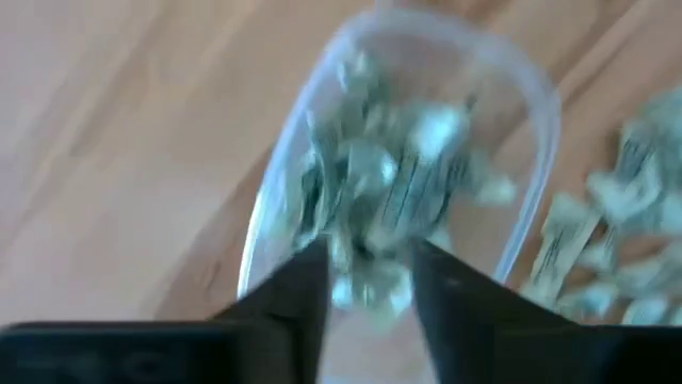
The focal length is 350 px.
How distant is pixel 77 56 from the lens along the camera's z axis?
0.497ft

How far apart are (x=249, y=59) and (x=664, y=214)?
0.223 meters

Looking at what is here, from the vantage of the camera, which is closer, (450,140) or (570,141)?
(450,140)

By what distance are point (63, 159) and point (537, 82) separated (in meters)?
0.230

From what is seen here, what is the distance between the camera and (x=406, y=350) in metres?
0.194

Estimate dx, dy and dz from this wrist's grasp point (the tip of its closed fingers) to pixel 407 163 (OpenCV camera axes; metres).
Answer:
(0.017, -0.032, 0.034)

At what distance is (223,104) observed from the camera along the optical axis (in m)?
0.160

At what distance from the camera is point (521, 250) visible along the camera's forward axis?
0.610ft

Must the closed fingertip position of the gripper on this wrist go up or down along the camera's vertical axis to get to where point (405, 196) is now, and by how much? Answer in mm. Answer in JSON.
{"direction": "up", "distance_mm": 19}

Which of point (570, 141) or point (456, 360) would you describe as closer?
point (456, 360)

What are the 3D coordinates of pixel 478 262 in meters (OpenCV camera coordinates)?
(0.073, 0.036, 0.186)

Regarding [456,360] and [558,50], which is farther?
[558,50]

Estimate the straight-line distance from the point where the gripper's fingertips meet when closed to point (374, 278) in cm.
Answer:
4.1

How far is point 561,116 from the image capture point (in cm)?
17.3

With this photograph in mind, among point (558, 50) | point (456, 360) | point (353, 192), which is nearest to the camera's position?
point (456, 360)

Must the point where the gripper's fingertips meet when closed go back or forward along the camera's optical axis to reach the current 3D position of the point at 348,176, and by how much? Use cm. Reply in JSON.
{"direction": "forward", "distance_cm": 2.9}

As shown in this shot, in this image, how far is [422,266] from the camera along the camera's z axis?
0.097 m

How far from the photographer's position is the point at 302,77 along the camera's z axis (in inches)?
6.32

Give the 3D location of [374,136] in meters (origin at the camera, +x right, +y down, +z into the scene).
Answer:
(0.013, -0.025, 0.143)

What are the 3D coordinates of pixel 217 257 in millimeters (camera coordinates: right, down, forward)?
(-64, 31, 175)

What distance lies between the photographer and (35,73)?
15.2 centimetres

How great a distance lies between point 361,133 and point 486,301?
0.298ft

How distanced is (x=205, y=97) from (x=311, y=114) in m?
0.050

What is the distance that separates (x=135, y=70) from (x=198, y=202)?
0.065 metres

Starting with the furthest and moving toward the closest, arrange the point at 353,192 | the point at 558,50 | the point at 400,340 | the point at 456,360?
the point at 400,340, the point at 558,50, the point at 353,192, the point at 456,360

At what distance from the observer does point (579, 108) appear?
0.567 ft

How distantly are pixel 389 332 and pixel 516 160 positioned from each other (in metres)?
0.114
